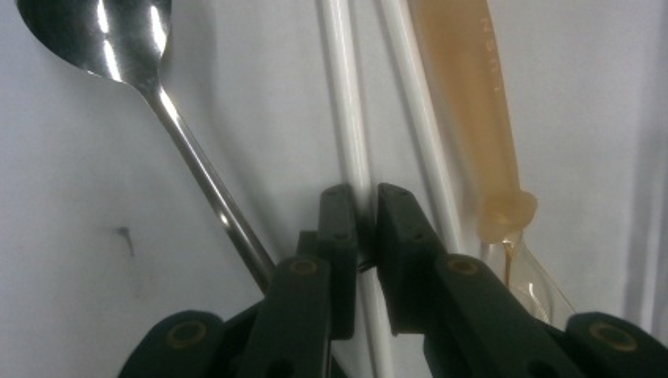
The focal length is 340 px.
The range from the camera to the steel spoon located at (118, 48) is 0.077m.
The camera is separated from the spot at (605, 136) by 0.117m.
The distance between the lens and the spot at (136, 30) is 0.078m.
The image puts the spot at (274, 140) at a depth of 0.105m.
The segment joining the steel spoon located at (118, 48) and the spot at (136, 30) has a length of 0.006m.
